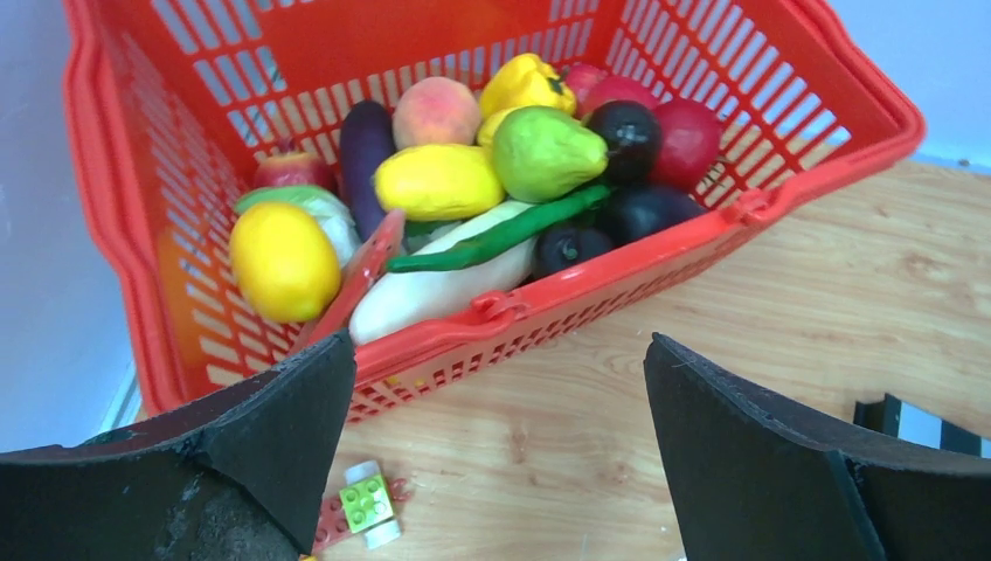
Hey, could you tell me where the food sits relative to the gripper camera? Give me x, y, z in mm, with the axes defined as x right, y down, z forward. -27, -72, 379
